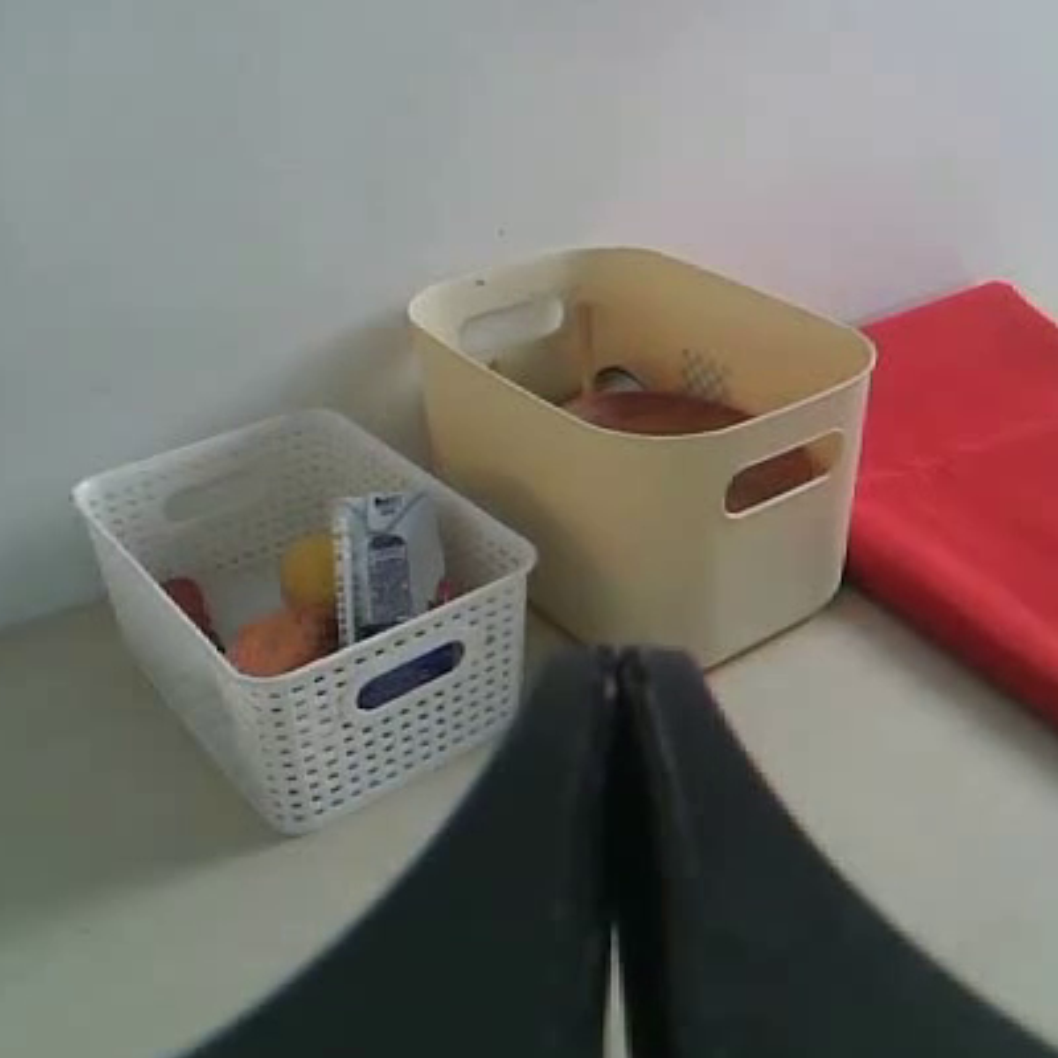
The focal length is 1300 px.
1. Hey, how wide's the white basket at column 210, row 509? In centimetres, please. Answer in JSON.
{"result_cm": 17.4}
